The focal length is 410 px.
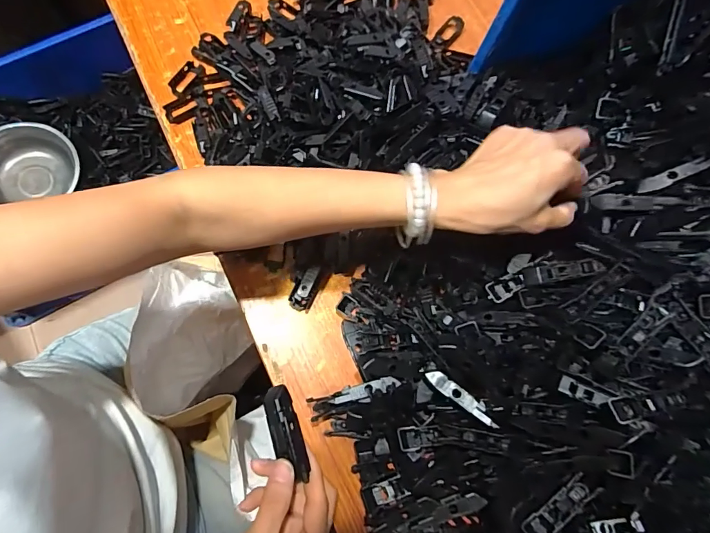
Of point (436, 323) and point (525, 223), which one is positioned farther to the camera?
point (436, 323)

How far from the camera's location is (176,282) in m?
0.487

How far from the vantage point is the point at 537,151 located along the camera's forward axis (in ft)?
1.010

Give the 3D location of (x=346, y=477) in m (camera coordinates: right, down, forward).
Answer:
(-0.010, 0.192, 0.380)

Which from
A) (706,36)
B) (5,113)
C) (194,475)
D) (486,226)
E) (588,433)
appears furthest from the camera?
(5,113)

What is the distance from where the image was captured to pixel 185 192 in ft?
0.928

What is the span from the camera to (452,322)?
38.9 cm

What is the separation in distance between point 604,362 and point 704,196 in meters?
0.157

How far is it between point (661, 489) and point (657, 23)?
0.405 meters

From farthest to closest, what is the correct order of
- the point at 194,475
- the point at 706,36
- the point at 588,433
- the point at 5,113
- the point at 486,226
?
the point at 5,113 → the point at 194,475 → the point at 706,36 → the point at 588,433 → the point at 486,226

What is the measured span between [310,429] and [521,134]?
0.308 meters

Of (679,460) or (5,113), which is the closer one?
(679,460)

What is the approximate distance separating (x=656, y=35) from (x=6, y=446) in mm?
591

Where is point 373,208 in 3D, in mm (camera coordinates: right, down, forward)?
(12, -44, 314)

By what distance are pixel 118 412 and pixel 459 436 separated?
0.300 m

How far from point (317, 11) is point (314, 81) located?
13.9 centimetres

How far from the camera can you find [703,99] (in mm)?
406

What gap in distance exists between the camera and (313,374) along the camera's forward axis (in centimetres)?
40.8

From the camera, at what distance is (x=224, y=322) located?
49.5 centimetres

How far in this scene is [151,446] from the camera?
36.7 cm

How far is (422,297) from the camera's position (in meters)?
0.411

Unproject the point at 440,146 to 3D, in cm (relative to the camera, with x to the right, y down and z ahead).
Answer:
(8.0, -11.7, 41.4)

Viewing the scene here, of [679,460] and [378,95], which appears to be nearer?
[679,460]
